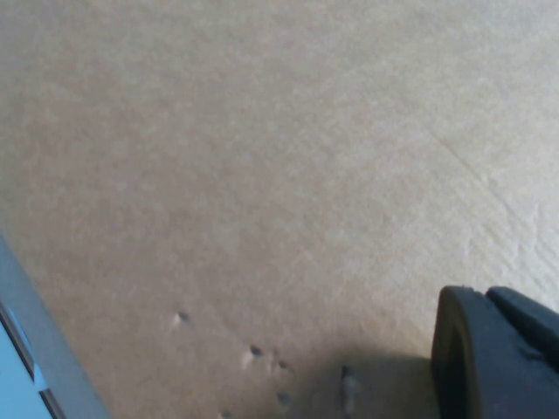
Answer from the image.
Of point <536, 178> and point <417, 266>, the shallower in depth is point <417, 266>.
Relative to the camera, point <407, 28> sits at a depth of 17.5 cm.
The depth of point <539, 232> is 14.1 cm.
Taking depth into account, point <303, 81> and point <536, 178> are 7.2 cm apart.
